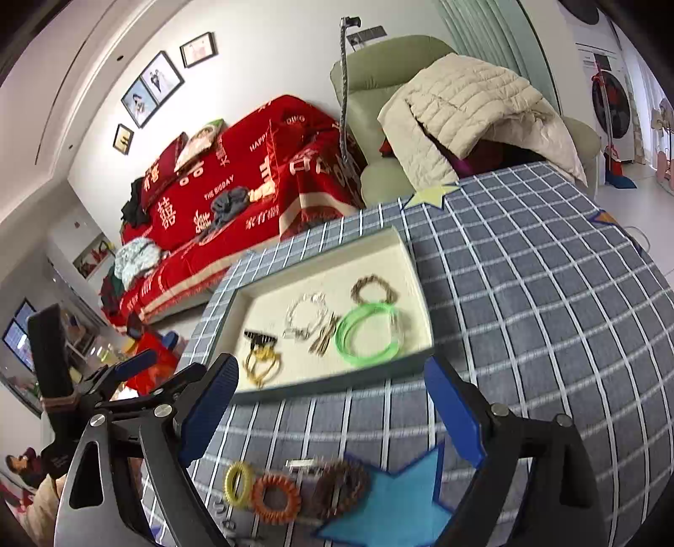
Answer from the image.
<question>What's the depth to point (191, 173)?
A) 1.64 m B) 0.75 m</question>
<answer>A</answer>
<question>How far away from the viewer does point (427, 408) sit?
A) 0.36 m B) 0.19 m</question>
<answer>B</answer>
<question>I want to know how far point (202, 123) is from the camera.
A) 1.58 m B) 2.81 m C) 0.89 m D) 5.01 m</question>
<answer>A</answer>
<question>Give the 3D distance separating point (421, 254) and point (202, 123).
A) 1.29 m B) 2.11 m</question>
<answer>B</answer>
<question>In terms of distance to the camera, which is greater: point (346, 401) or point (387, 154)?
A) point (387, 154) B) point (346, 401)</question>
<answer>A</answer>
<question>Could you check which is nearer to the camera, point (421, 254) or point (349, 174)?
A) point (349, 174) B) point (421, 254)</question>
<answer>B</answer>
